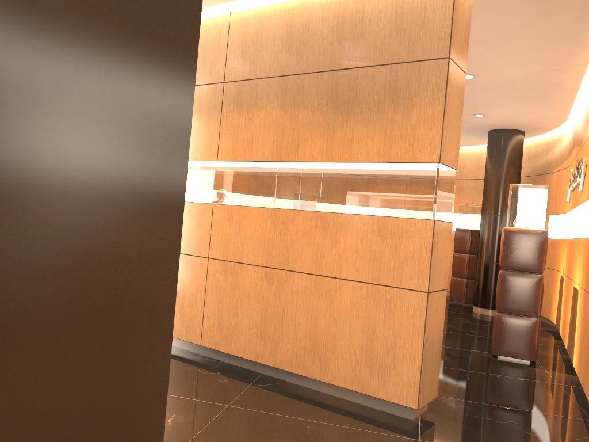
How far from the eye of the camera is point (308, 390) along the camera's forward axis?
4.12 metres

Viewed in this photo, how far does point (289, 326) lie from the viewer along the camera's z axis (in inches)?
168

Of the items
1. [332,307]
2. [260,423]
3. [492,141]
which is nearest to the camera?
[260,423]

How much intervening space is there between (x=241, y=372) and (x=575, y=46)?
447 cm

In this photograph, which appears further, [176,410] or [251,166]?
[251,166]

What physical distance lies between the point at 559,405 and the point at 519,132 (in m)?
5.90

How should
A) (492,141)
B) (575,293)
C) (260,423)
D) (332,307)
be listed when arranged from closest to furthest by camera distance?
(260,423), (332,307), (575,293), (492,141)

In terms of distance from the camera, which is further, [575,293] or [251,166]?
[575,293]

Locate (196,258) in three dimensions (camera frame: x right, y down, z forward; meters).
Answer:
(-0.94, 0.36, 4.91)

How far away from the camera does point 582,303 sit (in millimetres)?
5021

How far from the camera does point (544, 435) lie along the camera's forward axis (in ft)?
11.8

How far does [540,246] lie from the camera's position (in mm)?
5661

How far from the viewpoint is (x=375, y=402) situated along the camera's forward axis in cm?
384

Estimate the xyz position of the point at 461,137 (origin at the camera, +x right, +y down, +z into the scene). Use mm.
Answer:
(3343, -1663, 10205)

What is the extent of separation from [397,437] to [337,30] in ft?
10.1

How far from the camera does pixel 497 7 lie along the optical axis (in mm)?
4335

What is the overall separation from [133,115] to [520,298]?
5.80 meters

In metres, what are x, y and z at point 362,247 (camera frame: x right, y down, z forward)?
(0.52, 0.20, 3.91)

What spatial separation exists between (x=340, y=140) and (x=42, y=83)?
3555 mm

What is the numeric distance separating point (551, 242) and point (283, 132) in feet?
20.6

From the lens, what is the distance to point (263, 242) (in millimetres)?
4457

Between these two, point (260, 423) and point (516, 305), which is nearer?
point (260, 423)

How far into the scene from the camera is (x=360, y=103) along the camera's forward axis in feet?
13.1
